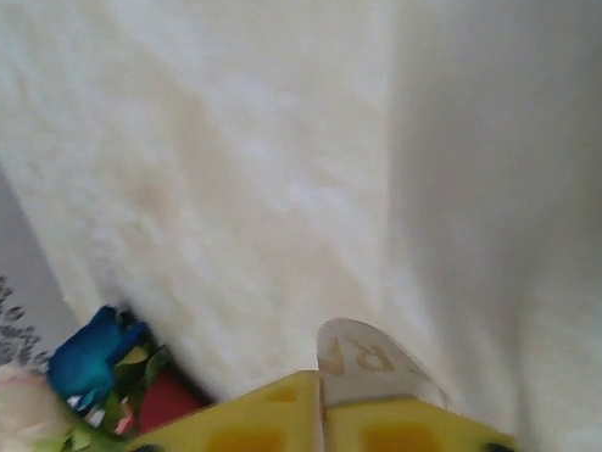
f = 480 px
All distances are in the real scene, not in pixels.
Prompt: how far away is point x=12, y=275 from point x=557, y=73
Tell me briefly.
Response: About 44.3 cm, straight-line.

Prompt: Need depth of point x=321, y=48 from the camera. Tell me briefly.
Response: About 10.6 cm.

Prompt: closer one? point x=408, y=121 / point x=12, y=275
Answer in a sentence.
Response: Pretty sure it's point x=408, y=121.

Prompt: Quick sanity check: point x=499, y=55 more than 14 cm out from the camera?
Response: No

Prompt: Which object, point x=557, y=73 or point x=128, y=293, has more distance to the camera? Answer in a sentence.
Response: Point x=128, y=293 is more distant.

